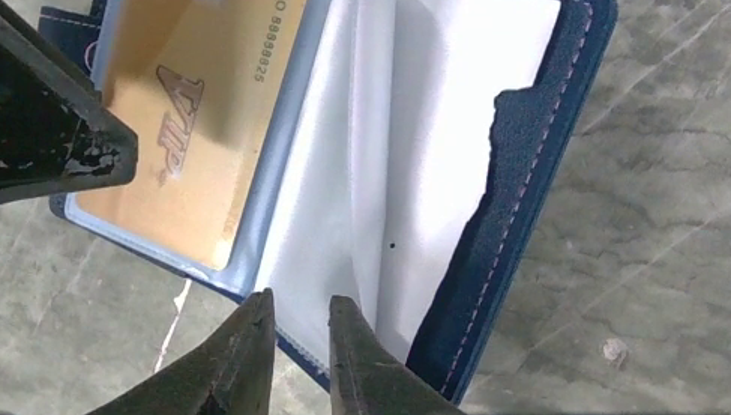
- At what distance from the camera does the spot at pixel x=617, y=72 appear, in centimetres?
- around 15.8 centimetres
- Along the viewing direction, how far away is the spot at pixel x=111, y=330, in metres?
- around 0.216 metres
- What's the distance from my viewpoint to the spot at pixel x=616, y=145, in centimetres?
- around 16.0 centimetres
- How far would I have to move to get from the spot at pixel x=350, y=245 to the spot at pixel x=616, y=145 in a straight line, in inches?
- around 2.7 inches
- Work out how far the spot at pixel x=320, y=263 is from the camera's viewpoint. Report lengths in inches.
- around 6.8 inches
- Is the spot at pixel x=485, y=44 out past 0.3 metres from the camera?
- no
